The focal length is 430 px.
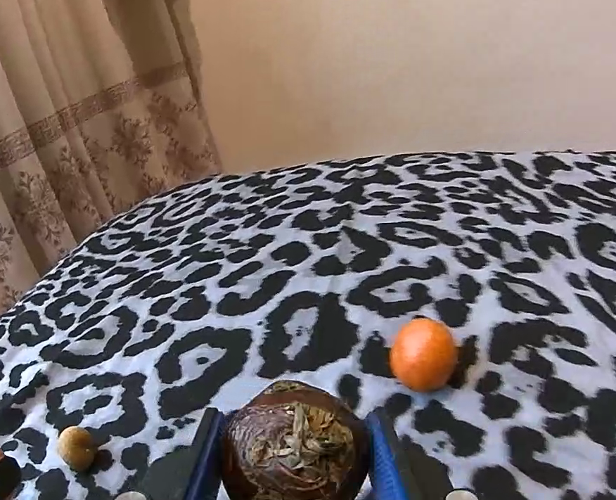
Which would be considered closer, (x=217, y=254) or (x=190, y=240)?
(x=217, y=254)

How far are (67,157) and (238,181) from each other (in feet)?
1.383

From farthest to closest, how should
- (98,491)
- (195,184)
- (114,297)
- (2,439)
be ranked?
(195,184)
(114,297)
(2,439)
(98,491)

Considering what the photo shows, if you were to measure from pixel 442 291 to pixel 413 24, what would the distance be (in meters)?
0.951

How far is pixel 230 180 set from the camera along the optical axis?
54.8cm

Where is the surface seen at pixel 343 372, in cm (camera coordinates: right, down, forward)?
(2.2, 7.4, 25.5)

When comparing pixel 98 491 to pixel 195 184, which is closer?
pixel 98 491

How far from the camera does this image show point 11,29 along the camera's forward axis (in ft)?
1.930

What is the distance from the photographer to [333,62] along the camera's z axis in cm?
110.8

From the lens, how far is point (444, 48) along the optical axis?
1001mm

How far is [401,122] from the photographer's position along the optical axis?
1.140 metres

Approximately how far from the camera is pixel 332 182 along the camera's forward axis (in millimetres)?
480

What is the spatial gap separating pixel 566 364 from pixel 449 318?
0.083m

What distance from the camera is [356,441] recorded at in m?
0.100

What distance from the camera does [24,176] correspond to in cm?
62.1

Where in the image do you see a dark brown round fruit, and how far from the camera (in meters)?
(294,467), 0.091 meters

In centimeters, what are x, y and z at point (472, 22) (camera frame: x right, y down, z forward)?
(41.5, -59.3, 94.0)

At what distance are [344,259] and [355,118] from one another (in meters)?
0.915
